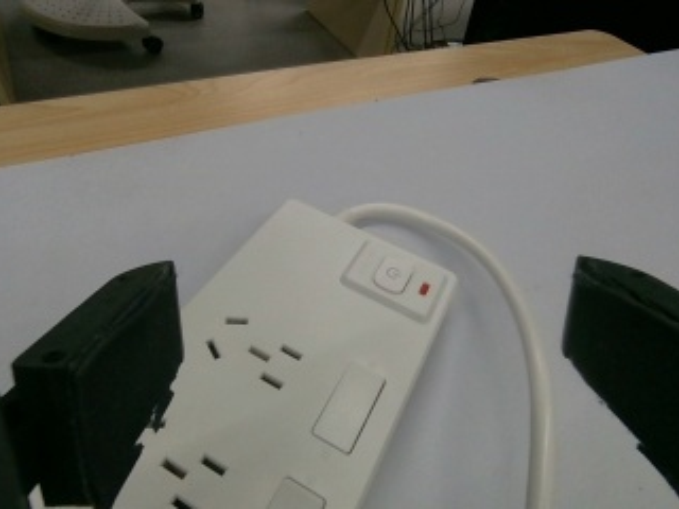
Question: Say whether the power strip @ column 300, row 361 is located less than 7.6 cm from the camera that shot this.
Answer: no

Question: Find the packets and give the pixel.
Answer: no packets visible

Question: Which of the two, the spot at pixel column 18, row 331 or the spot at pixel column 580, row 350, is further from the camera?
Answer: the spot at pixel column 18, row 331

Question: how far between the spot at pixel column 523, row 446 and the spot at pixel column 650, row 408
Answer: 11.4 cm

